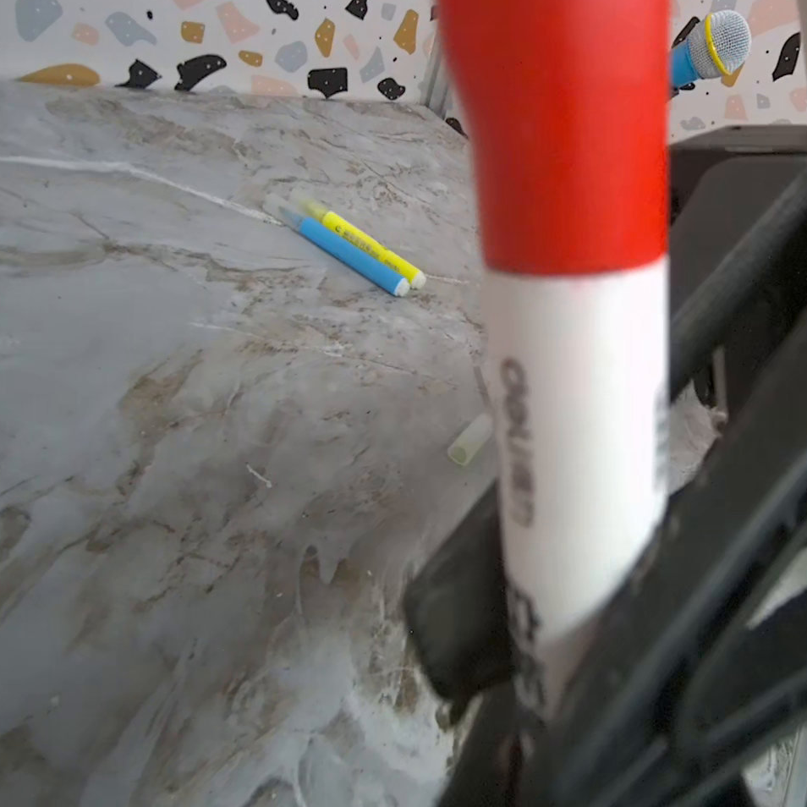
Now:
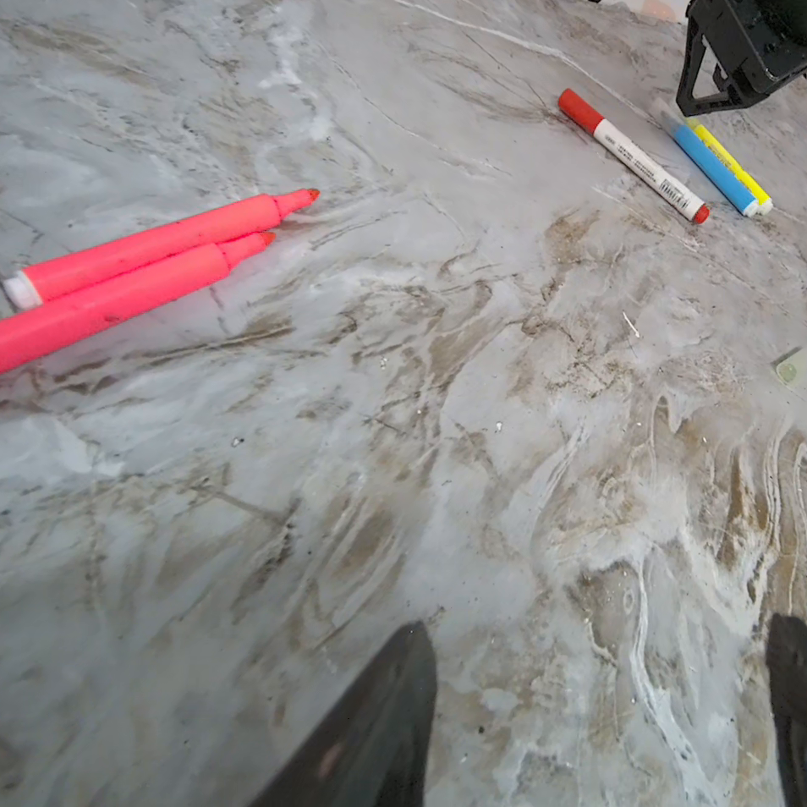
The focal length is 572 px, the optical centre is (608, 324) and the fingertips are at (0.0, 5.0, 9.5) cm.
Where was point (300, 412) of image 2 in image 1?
out of view
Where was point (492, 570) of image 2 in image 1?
out of view
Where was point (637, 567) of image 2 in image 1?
[290, 776]
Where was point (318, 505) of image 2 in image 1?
out of view
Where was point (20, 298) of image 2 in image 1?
out of view
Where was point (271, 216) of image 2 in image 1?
out of view
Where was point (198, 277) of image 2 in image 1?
out of view
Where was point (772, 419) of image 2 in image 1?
[449, 510]
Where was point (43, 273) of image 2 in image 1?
out of view
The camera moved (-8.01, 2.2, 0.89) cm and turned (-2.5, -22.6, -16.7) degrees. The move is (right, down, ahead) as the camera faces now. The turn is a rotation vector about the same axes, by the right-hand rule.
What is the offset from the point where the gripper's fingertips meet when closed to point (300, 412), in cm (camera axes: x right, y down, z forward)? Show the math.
Same point in image 1: out of view, so can't triangulate
Depth by eye ≈ 23.1 cm
Right of the camera ≈ -12.4 cm
Down from the camera ≈ 3.3 cm
Offset = (right, down, depth) - fingertips = (-12.4, 3.3, 23.1) - (0.0, 5.0, 9.5) = (-12.4, -1.7, 13.6) cm
Between the fingers? no
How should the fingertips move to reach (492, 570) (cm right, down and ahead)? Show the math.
Same point in image 1: out of view, so can't triangulate
Depth by eye ≈ 22.7 cm
Right of the camera ≈ -4.6 cm
Down from the camera ≈ 9.1 cm
Offset = (right, down, depth) - fingertips = (-4.6, 9.1, 22.7) - (0.0, 5.0, 9.5) = (-4.6, 4.1, 13.2) cm
Between the fingers? no
